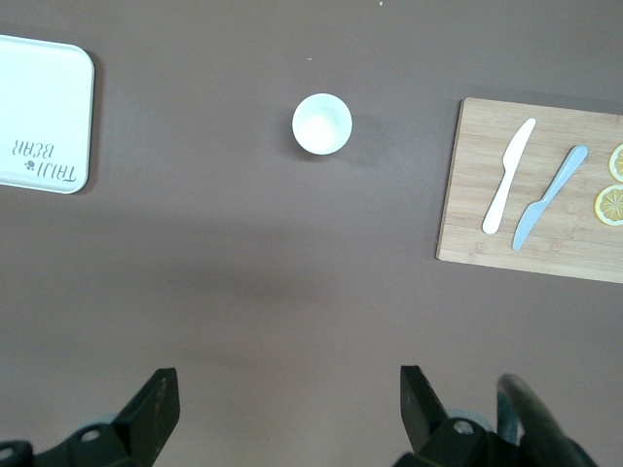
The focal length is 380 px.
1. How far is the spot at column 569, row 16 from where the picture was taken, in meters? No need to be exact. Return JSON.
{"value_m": 0.53}
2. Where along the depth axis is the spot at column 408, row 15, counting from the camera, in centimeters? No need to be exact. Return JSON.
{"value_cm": 54}
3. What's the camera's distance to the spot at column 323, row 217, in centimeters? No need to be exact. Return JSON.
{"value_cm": 58}
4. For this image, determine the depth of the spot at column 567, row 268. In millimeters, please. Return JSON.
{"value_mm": 557}
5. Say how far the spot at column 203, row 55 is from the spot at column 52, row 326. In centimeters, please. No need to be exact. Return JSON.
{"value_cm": 50}
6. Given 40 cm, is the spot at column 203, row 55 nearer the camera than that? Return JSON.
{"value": false}
